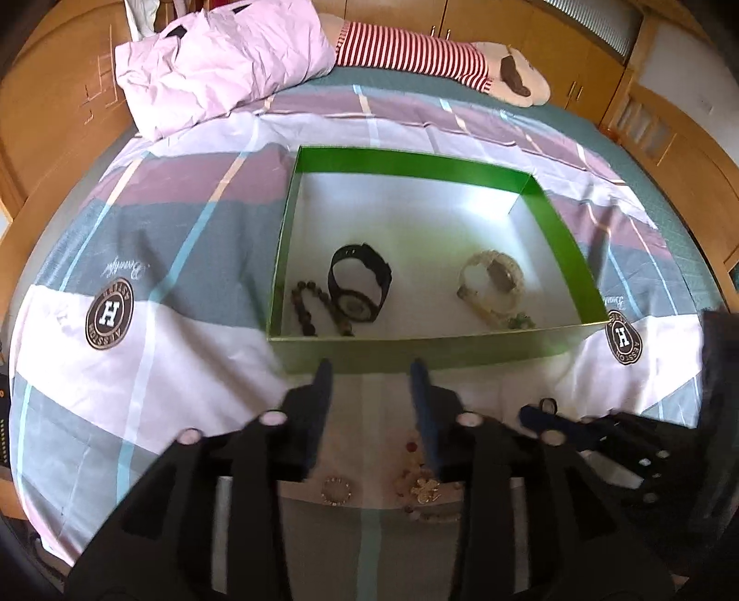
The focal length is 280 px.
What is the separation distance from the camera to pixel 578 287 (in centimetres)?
22.6

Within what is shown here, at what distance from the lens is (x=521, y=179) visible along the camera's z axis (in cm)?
29.4

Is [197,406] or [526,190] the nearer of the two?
[197,406]

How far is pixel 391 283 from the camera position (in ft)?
0.86

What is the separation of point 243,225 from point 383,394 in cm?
22.3

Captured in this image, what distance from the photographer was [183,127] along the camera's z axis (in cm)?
38.7

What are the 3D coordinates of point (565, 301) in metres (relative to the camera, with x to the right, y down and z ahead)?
(0.204, 0.007, 0.246)

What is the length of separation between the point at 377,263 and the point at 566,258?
7.81 inches

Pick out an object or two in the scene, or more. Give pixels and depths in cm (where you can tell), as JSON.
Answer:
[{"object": "striped plush toy", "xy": [443, 58], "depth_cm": 67.6}, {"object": "black watch", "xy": [358, 287]}, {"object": "cream watch", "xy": [494, 277], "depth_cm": 26.6}, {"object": "small beaded ring", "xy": [336, 491]}, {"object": "dark bead bracelet", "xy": [303, 313]}, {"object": "green box", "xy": [425, 353], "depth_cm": 18.3}]

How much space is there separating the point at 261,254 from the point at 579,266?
0.32 meters

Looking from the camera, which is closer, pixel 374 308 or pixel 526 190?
pixel 374 308

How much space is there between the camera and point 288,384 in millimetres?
203

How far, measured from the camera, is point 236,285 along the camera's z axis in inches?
9.55

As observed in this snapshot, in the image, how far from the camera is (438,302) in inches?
10.17

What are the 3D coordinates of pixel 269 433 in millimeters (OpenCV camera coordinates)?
(-28, 39, 70)

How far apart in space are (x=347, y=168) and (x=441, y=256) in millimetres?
136

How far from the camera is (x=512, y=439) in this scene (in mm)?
69

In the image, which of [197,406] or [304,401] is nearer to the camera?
[304,401]
